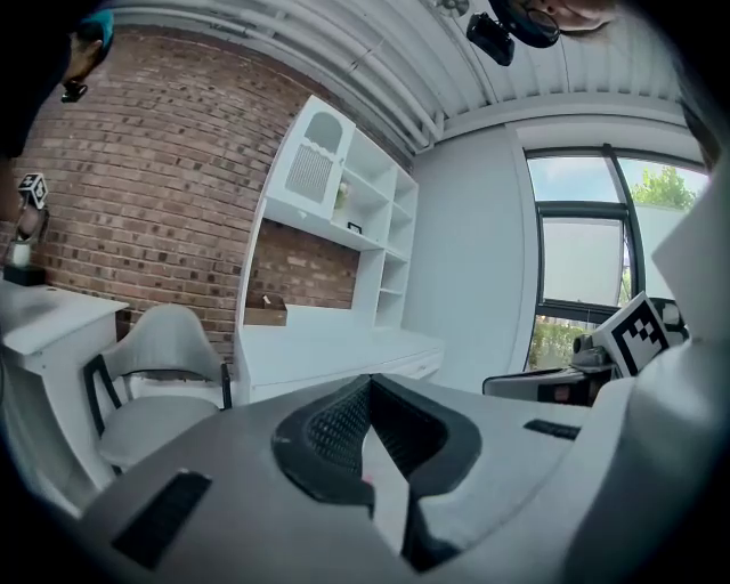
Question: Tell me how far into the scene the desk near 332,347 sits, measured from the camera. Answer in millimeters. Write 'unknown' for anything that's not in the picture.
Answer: 600 mm.

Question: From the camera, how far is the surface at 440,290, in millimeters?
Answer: 1320 mm.

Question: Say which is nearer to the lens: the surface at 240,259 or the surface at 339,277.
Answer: The surface at 240,259.

